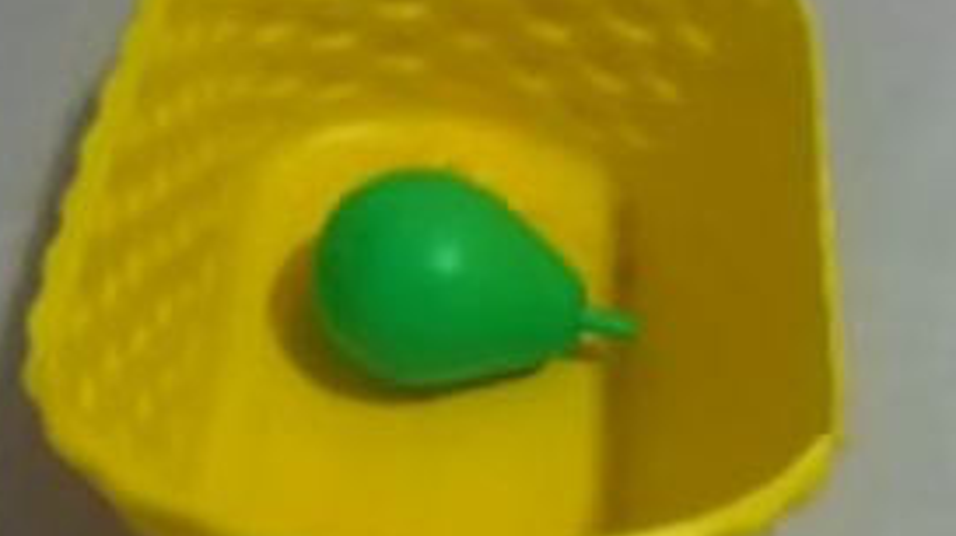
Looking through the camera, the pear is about 39 centimetres away.
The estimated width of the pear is 8 centimetres.
